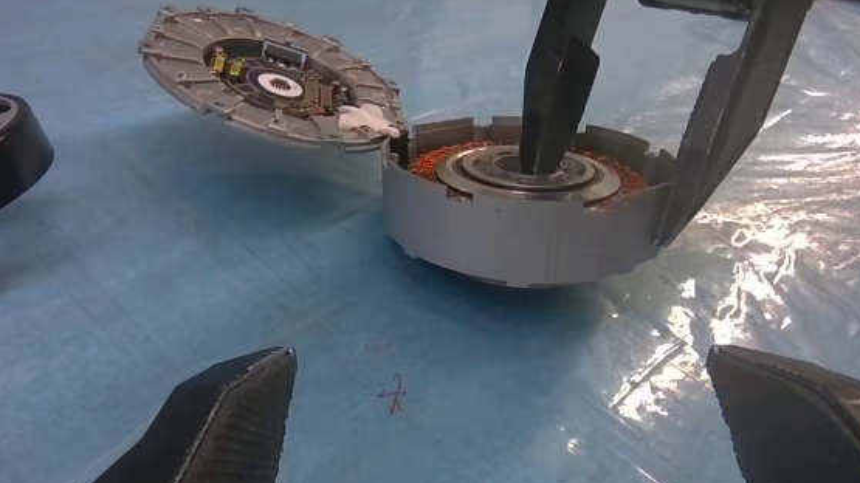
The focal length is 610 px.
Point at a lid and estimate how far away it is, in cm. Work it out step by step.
Position in the image: (282, 82)
Opposite edges: (145, 35), (405, 123)
Apparent size = sqrt((405 - 145)^2 + (123 - 35)^2) = 274 px
Actual size ≈ 8.9 cm
Depth = focal length * actual size / apparent size = 610 * 8.9 / 274 = 19.8 cm
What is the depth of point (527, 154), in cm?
19.5
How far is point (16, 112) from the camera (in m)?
0.166
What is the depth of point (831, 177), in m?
0.307
